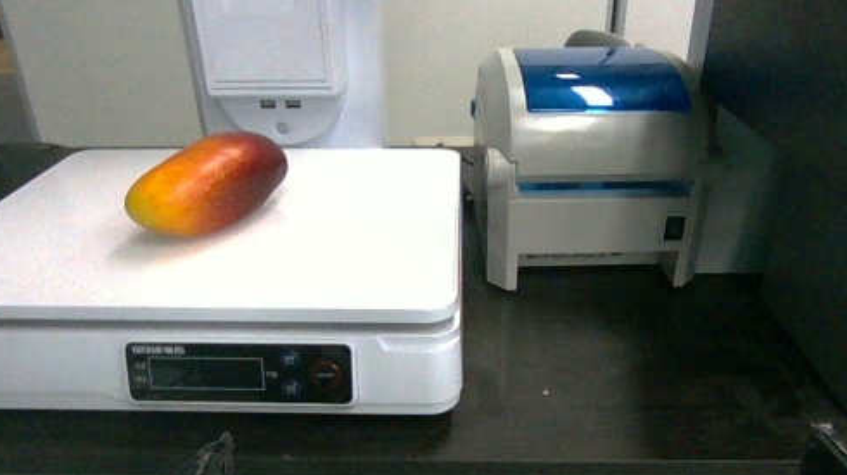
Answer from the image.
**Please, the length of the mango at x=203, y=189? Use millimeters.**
113 millimeters

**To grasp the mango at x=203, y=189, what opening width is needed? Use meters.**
0.059 meters

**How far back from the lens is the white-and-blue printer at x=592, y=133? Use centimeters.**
51.8 centimeters

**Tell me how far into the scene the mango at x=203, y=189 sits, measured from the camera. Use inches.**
17.5 inches

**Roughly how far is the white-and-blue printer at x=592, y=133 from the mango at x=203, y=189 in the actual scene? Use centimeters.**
28.0 centimeters

